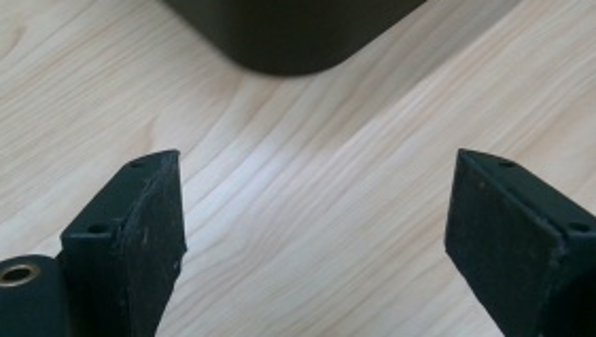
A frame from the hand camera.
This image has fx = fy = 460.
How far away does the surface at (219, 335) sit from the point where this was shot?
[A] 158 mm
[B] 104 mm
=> A
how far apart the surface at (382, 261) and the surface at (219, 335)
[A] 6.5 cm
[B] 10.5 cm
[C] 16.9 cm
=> A
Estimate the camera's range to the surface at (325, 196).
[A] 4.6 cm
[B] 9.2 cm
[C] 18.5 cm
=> C
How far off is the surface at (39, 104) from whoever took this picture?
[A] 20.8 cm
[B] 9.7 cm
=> A
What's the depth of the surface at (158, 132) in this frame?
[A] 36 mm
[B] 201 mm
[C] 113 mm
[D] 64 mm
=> B
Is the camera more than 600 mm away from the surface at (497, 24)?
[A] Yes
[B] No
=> B
